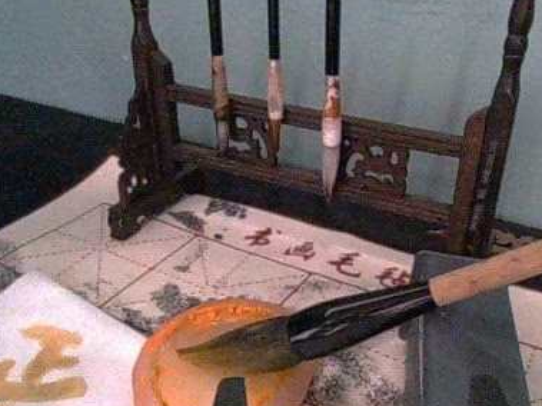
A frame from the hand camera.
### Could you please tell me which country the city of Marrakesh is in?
Morocco

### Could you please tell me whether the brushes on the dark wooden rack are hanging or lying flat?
Hanging, tips down

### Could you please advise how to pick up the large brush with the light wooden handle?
Grip it gently by the wooden handle and keep clear of the soft, wet bristles.

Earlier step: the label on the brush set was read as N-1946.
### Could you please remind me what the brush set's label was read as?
N-1946

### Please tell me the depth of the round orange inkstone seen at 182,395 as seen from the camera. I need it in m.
about 0.283 m

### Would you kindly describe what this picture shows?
A large brush rests over a round orange dish on a calligraphy mat, with a dark wooden rack of smaller brushes behind it and a white sheet bearing a painted character to the left.

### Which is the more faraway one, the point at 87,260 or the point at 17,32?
the point at 17,32

